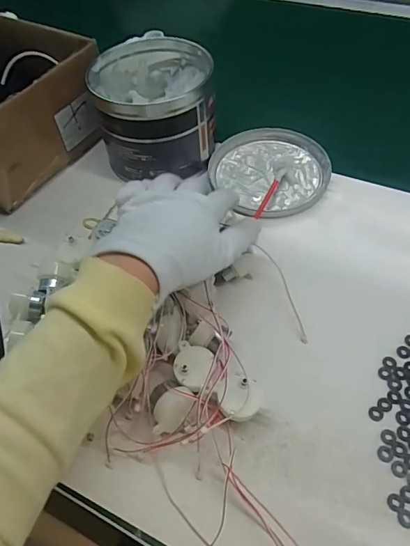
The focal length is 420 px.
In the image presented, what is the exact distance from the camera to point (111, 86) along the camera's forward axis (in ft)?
1.594

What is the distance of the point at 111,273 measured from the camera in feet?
0.853

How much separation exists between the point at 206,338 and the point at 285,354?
0.068 metres

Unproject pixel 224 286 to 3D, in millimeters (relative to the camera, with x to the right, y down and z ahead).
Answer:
(18, 12, 382)

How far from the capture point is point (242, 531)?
10.76 inches

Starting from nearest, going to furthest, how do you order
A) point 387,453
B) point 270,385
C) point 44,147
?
point 387,453
point 270,385
point 44,147

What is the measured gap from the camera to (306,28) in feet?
3.160

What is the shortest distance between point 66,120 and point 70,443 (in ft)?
1.148

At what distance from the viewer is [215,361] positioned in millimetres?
313

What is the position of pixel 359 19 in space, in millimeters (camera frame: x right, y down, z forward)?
(315, -519, 865)

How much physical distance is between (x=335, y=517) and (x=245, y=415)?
3.31 inches

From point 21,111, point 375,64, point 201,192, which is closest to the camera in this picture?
point 201,192

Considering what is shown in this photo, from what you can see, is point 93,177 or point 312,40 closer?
point 93,177

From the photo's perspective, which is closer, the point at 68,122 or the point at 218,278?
the point at 218,278

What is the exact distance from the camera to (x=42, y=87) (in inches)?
16.64

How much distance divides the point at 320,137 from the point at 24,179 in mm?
804

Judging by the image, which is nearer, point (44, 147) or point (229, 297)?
point (229, 297)

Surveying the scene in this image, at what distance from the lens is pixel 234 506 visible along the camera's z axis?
10.96 inches

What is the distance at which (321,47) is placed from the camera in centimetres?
96.0

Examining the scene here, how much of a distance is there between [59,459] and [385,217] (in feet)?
1.164

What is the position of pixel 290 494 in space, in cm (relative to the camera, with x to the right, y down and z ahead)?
(5.7, 14.8, 28.4)

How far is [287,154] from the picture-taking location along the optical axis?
1.590 ft

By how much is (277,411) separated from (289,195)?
0.763 feet
